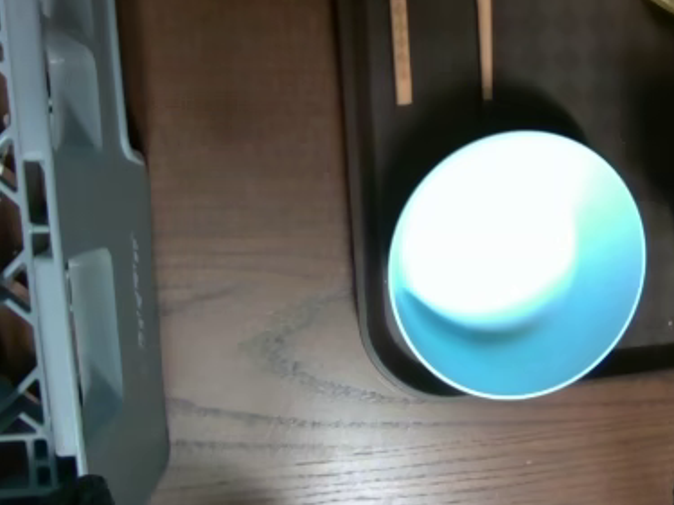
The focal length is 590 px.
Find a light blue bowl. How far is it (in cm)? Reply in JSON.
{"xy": [507, 340], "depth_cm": 30.2}
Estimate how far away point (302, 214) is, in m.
0.29
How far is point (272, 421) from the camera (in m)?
0.30
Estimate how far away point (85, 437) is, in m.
0.19
